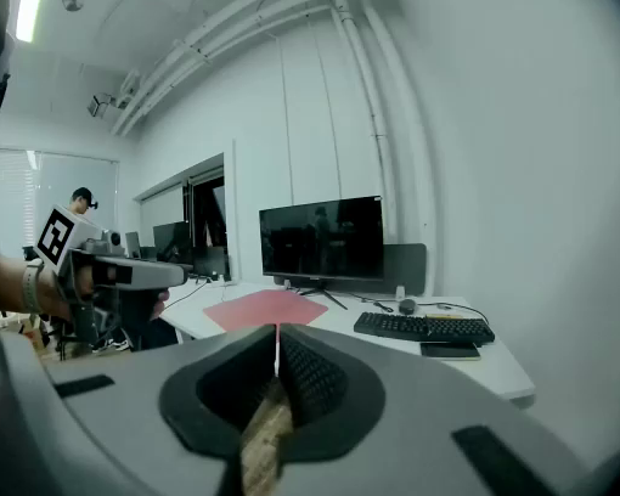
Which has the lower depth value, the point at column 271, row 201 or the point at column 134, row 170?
point at column 271, row 201

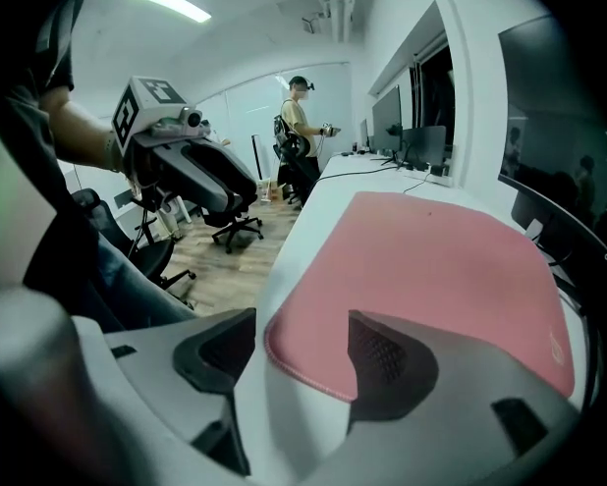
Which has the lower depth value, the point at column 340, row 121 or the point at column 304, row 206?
point at column 304, row 206

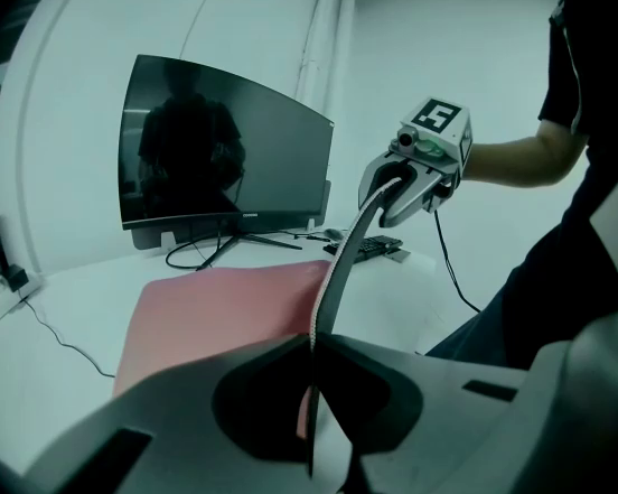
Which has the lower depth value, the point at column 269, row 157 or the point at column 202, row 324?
point at column 202, row 324

